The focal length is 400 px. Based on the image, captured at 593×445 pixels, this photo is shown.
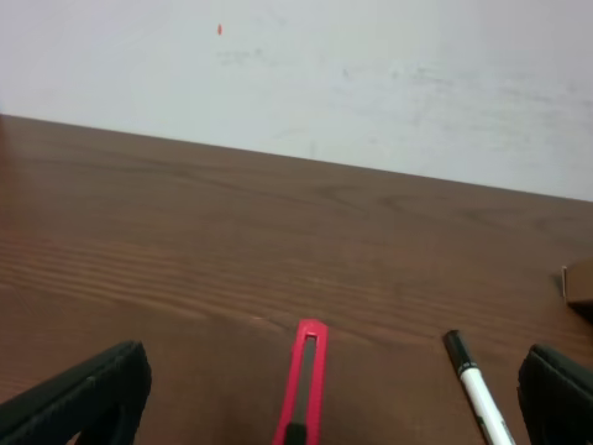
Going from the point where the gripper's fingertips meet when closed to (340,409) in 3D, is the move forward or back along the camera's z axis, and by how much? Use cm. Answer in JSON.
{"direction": "forward", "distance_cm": 17.4}

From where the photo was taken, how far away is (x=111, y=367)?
89 millimetres

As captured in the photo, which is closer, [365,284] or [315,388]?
[315,388]

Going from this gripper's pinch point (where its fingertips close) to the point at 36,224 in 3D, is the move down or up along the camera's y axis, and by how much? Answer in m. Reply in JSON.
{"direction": "up", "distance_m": 0.032}

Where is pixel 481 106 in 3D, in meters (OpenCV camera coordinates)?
(0.262, -0.164, 0.546)

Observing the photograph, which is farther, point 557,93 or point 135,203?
point 557,93

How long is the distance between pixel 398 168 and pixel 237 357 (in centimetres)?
41.5

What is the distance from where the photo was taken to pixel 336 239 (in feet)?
1.463

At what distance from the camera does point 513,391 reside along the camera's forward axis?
0.936 feet

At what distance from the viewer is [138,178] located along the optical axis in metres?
0.536

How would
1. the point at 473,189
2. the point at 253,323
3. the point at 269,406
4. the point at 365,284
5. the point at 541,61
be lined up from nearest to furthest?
the point at 269,406 → the point at 253,323 → the point at 365,284 → the point at 541,61 → the point at 473,189

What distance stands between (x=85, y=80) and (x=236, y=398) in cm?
56.4

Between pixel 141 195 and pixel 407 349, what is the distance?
353mm

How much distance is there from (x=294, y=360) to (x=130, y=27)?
525mm

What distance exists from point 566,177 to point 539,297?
291 millimetres

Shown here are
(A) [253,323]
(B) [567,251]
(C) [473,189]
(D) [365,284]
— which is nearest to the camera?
(A) [253,323]

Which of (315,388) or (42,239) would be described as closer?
(315,388)

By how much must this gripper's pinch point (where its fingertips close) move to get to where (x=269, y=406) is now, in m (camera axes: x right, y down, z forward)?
(-0.025, 0.088, 0.173)

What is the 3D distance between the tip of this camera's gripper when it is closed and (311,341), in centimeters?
22.7

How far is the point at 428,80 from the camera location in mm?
543

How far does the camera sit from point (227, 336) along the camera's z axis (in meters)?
0.318

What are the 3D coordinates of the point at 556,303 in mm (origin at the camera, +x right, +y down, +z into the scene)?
(258, 80, 374)

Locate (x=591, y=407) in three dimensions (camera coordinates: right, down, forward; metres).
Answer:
(0.053, 0.033, 0.067)

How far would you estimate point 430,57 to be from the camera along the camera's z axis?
1.732ft

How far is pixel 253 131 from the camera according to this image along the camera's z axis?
626 millimetres

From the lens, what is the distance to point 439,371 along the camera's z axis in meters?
0.299

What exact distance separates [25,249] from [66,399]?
15.16 inches
